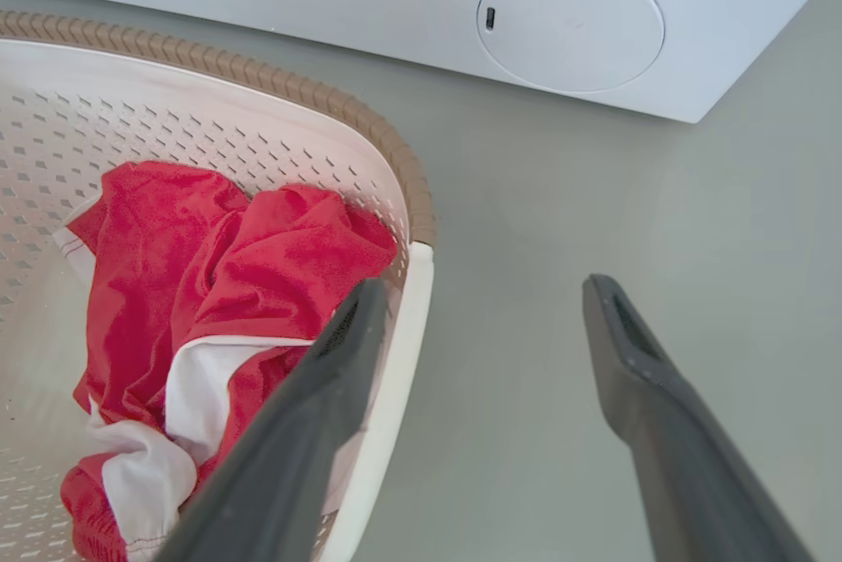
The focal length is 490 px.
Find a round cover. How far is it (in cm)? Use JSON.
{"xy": [570, 25], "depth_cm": 28.3}
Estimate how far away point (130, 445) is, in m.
0.214
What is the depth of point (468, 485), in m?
0.288
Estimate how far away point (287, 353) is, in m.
0.236
